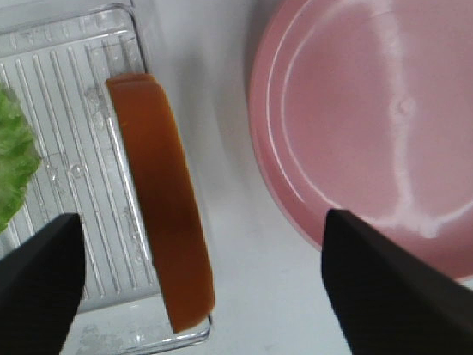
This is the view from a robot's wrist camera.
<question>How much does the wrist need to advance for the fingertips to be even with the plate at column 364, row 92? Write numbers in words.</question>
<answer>fifteen centimetres</answer>
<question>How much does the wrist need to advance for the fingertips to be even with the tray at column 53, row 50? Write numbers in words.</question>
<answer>sixteen centimetres</answer>
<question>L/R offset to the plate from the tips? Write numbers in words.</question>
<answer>ten centimetres right</answer>
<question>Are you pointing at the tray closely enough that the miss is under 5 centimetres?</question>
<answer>nope</answer>
